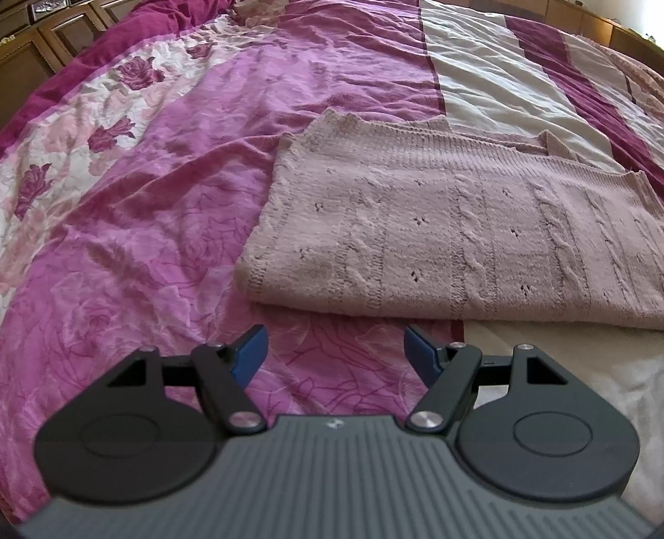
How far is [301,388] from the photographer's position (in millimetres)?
172

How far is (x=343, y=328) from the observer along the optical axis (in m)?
0.196

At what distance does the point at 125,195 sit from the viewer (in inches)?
11.17

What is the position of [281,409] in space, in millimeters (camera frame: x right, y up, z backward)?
(-28, -80, -162)

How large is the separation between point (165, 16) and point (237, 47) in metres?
0.321

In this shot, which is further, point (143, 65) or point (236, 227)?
point (143, 65)

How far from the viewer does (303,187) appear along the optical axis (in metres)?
0.258

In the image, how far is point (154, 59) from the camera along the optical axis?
20.63 inches

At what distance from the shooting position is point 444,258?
204 millimetres

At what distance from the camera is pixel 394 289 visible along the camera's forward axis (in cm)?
19.2

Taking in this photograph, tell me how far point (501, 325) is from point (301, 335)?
0.436ft

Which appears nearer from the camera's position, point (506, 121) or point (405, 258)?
point (405, 258)

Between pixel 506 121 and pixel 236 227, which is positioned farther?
pixel 506 121

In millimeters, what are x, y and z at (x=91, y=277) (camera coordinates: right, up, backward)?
(-224, -10, -225)

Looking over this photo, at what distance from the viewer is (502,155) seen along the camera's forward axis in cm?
29.0

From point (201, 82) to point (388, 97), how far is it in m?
0.338

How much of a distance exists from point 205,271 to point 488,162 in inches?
11.35
